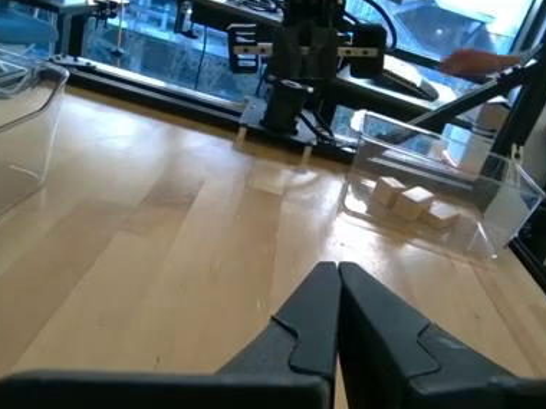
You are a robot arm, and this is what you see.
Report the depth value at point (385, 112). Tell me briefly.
From the lens, point (385, 112) is about 112 centimeters away.
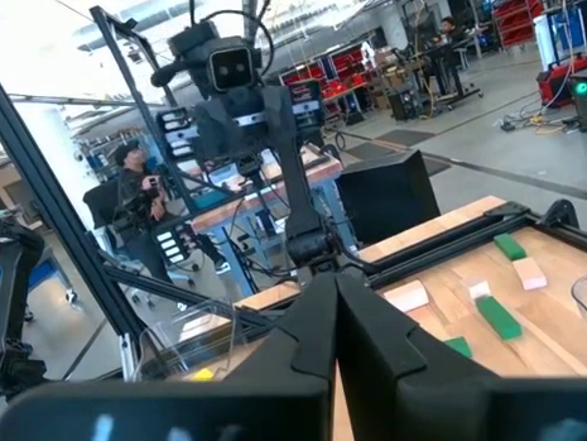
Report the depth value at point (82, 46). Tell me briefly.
From the lens, point (82, 46) is about 435 centimeters away.
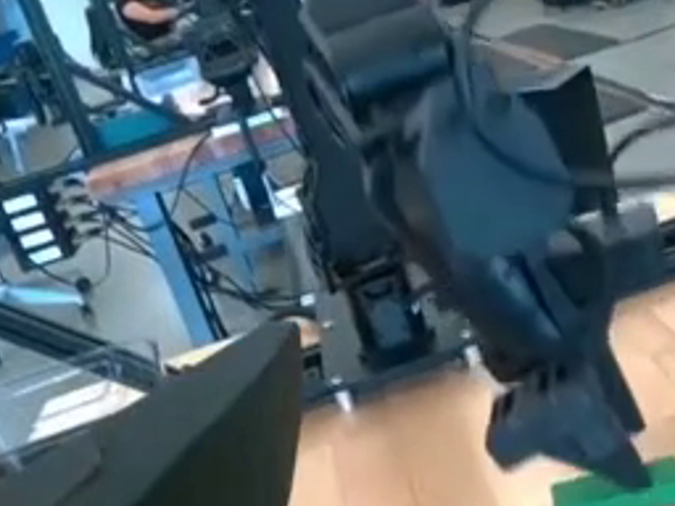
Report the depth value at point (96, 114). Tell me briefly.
From the lens, point (96, 114) is about 207 centimeters away.
